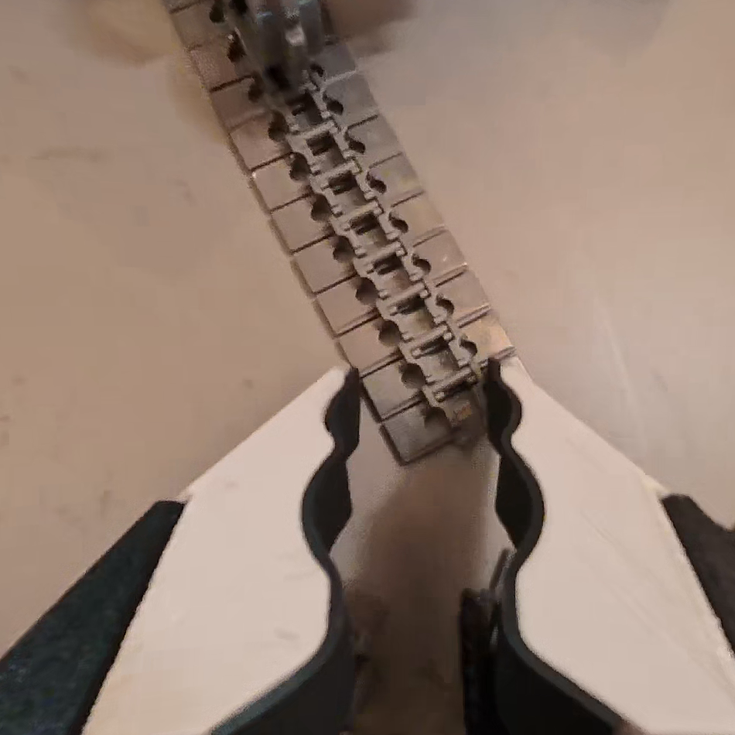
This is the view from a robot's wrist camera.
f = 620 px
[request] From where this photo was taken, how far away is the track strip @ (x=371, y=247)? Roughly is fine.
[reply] 0.17 meters.
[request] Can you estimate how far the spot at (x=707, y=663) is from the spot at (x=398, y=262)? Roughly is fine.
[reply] 0.12 meters.
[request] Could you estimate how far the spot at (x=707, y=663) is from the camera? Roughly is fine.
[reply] 0.06 meters.
